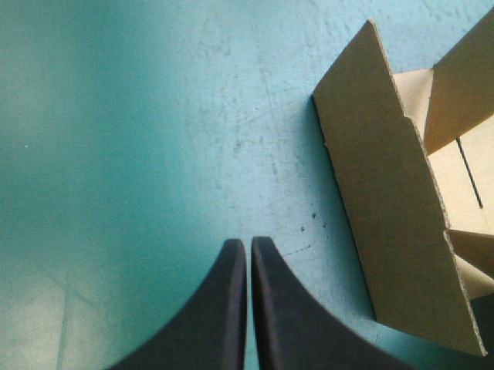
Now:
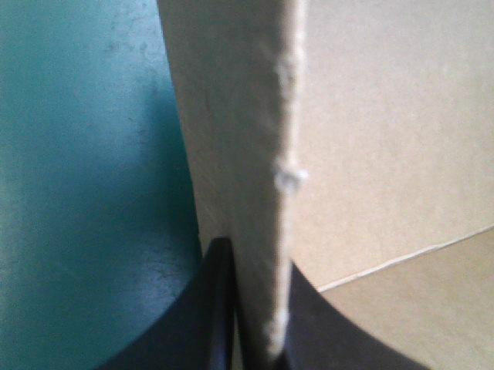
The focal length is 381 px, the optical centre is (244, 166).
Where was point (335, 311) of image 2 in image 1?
on the gripper
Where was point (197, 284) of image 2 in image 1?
on the gripper
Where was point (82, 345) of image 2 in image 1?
out of view
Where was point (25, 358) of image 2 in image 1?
out of view
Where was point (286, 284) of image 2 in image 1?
moved
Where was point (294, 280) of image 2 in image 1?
on the gripper
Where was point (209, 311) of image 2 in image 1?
on the gripper
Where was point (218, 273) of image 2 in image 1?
on the gripper
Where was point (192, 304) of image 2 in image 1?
on the gripper
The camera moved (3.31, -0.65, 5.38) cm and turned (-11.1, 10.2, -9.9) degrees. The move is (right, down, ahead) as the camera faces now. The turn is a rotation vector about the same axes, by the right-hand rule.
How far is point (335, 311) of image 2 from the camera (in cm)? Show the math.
Match in image 1: it moves with the camera, so can't triangulate
Depth ≈ 7.6 cm
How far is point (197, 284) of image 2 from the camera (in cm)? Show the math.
Match in image 1: it moves with the camera, so can't triangulate
Depth ≈ 8.9 cm
